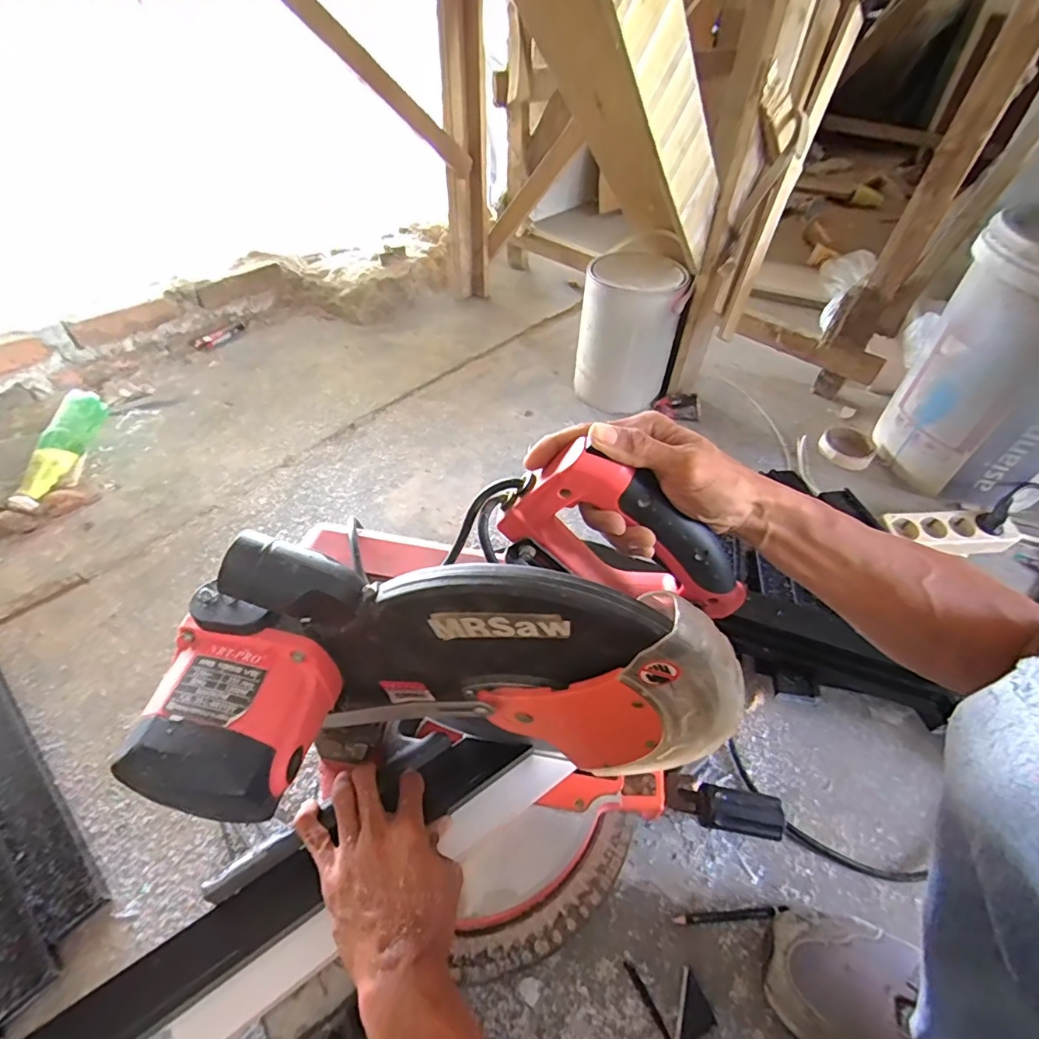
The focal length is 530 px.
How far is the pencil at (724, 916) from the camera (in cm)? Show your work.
Edges: (674, 919), (785, 911)
Actual size across the line of sight ≈ 10.5 cm
Size in the image = √((785 - 674)² + (919 - 911)²) = 111 px
Distance = focal length · actual size / size in the image = 530 · 10.5 / 111 = 50.1 cm
